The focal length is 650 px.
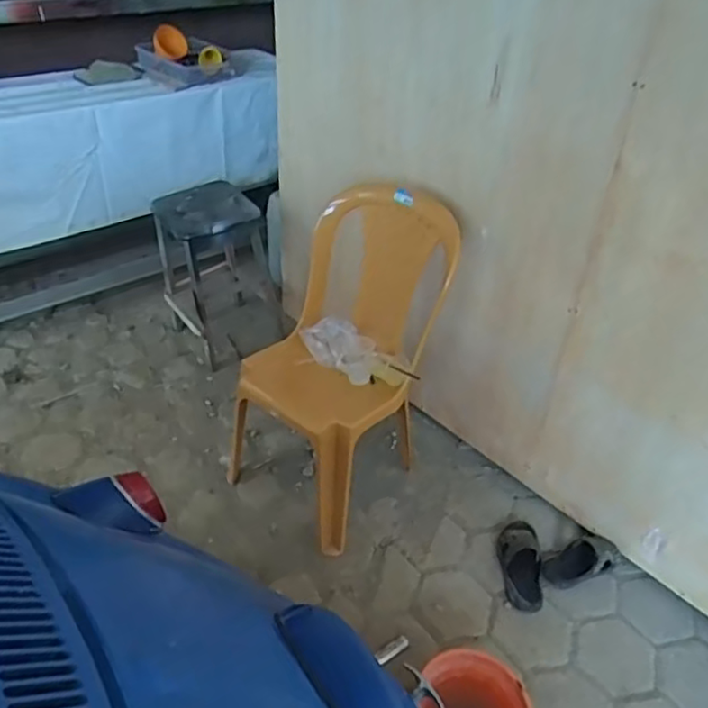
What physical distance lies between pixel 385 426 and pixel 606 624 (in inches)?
32.71

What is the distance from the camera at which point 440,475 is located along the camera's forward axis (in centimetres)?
203.9

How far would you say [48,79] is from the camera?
7.354 ft

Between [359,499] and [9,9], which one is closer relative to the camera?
[359,499]

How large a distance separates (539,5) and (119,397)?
1.674 metres

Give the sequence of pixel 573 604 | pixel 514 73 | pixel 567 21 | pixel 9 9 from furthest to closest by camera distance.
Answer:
pixel 9 9, pixel 573 604, pixel 514 73, pixel 567 21

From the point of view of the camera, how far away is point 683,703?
146.5 cm

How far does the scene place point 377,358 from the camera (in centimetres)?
175.9

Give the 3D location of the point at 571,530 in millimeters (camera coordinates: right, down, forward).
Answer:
(610, 494, 1836)

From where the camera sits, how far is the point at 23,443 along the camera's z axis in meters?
1.981

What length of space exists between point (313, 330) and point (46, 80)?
4.429 ft

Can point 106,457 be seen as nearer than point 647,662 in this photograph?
No

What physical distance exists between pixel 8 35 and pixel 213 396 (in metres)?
1.498

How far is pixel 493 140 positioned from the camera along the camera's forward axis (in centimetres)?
157.7

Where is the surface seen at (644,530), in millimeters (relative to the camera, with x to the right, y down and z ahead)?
(736, 446, 1658)

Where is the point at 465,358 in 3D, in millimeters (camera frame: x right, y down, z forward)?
(332, 12, 1955)

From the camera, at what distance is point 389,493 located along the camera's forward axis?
6.768 feet

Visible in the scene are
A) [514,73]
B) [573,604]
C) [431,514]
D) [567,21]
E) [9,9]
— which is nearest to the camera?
[567,21]

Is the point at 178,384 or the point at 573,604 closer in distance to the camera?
the point at 573,604

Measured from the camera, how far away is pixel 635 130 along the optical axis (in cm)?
131.4

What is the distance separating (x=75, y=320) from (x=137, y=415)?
605mm

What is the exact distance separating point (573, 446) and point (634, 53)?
37.91 inches

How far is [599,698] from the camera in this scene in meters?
1.496
